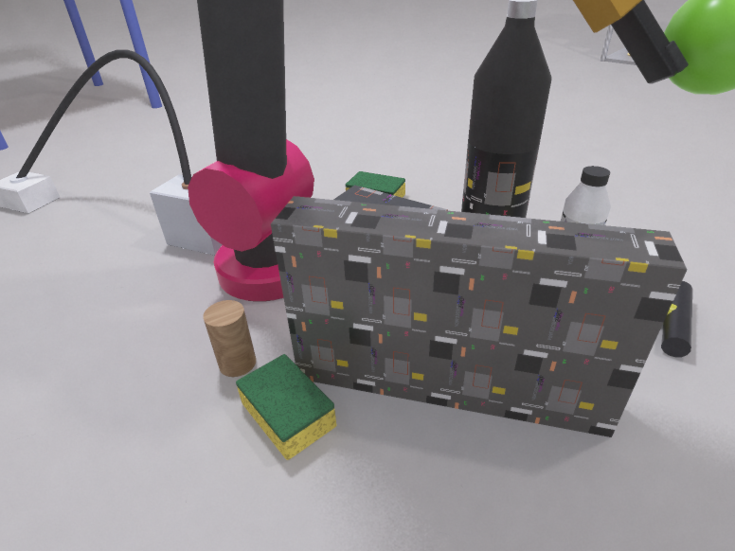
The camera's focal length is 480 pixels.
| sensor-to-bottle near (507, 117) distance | 0.544 m |
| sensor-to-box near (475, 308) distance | 0.384 m |
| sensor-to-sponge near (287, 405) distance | 0.430 m |
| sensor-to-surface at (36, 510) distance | 0.393 m |
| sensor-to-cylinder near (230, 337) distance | 0.473 m |
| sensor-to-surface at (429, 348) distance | 0.424 m |
